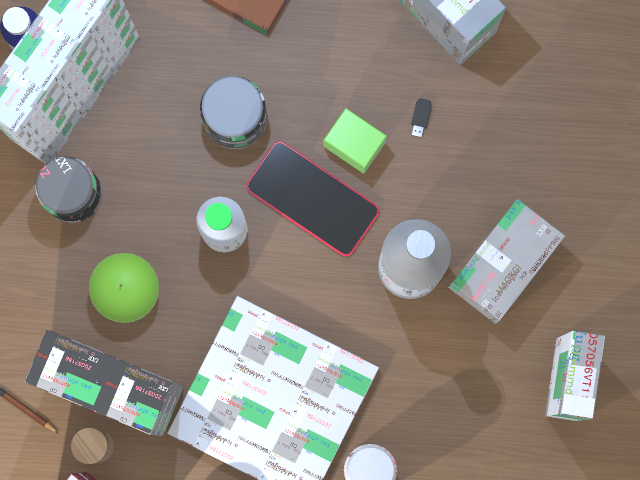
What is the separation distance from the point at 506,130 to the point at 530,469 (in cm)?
40.1

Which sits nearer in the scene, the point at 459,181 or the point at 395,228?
the point at 395,228

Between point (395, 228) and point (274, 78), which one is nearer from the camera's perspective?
point (395, 228)

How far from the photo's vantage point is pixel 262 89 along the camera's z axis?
107.92 inches

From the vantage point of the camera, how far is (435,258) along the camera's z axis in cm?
249.6

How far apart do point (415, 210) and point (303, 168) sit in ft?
0.46

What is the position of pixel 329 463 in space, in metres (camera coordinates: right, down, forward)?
(0.011, 0.260, 2.680)

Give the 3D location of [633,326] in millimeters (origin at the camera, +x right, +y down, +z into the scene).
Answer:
(369, 102, 2715)

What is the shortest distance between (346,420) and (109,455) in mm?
279

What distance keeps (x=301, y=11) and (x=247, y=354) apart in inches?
16.34

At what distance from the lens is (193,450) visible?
270.3 cm

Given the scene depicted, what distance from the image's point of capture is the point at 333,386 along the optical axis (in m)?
2.69

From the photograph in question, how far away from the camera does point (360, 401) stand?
2687 millimetres

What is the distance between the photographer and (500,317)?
2.64 m

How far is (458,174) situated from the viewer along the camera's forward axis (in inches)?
107.54

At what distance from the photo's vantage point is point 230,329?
2.69 m
